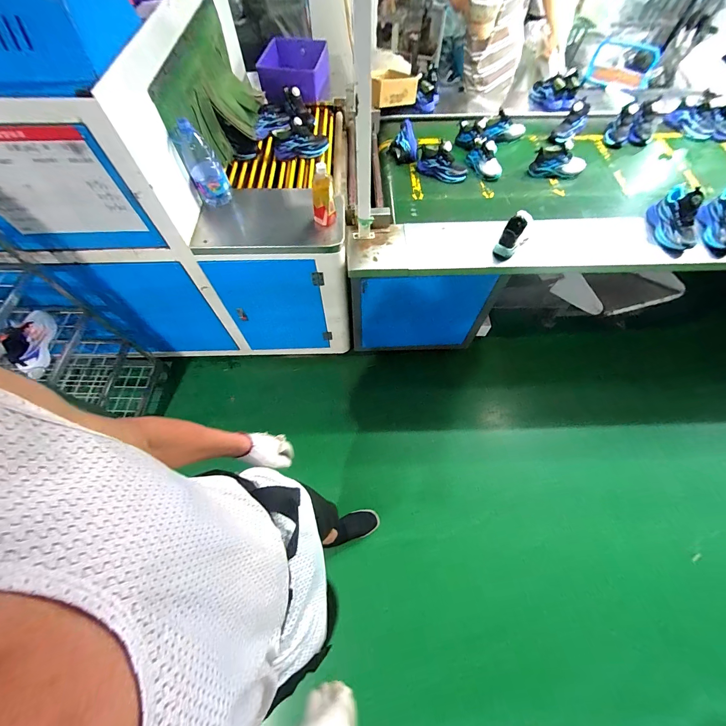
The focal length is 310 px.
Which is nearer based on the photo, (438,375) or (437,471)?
(437,471)

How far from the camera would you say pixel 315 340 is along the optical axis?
1520 mm

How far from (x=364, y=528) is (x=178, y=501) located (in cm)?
117.2

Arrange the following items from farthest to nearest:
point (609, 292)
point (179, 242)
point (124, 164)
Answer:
point (609, 292)
point (179, 242)
point (124, 164)

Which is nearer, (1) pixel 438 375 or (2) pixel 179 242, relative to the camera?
(2) pixel 179 242

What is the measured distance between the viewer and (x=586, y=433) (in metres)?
1.503

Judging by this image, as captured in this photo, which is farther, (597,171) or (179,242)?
(597,171)

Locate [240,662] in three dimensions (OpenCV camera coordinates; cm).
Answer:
(-11.1, 27.2, 28.3)

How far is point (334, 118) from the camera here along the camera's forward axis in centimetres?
138.8

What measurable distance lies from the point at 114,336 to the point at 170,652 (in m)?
1.551

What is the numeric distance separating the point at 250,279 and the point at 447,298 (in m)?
0.751

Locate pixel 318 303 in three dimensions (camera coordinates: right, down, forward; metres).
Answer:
(-0.185, -0.243, 1.279)

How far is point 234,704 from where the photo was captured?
0.254m

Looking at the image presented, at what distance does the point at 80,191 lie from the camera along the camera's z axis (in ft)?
2.719

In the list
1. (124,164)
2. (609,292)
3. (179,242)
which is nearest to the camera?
(124,164)

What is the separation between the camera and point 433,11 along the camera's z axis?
180.0cm

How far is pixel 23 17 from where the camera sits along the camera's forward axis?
2.001 feet

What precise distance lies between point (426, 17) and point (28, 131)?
2106 mm

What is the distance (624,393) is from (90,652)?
2096mm

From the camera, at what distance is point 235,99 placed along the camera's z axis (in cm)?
122.6

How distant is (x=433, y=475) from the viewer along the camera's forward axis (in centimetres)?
137.2

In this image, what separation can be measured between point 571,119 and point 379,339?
1351mm

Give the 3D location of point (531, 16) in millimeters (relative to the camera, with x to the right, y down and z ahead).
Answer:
(906, -1870, 1679)
